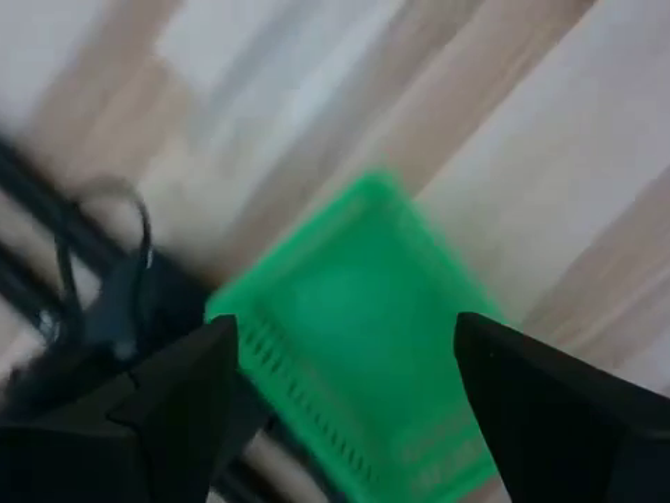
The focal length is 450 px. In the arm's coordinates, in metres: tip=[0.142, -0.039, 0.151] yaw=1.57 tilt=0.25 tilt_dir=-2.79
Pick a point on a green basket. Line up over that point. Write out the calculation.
Green basket: at (348, 302)
Going straight down, the gripper lands at: (347, 258)
Offset right in the picture ≈ 0.001 m
Offset up in the picture ≈ -0.027 m
Picture right, in the arm's axes = (cos(yaw), sin(yaw)) = (cos(1.57), sin(1.57)) = (0.001, 1.000)
Picture up, in the arm's axes = (-sin(yaw), cos(yaw)) = (-1.000, 0.001)
Move = offset right * picture right + offset up * picture up = 0.001 * (0.001, 1.000) + (-0.027) * (-1.000, 0.001) = (0.027, 0.001) m
New position = tip + move = (0.142, -0.039) + (0.027, 0.001) = (0.169, -0.038) m
Length of the move = sqrt(0.027^2 + 0.001^2) = 0.027 m
Lined up already (within 0.02 m)? 0.027 >= 0.02, so no
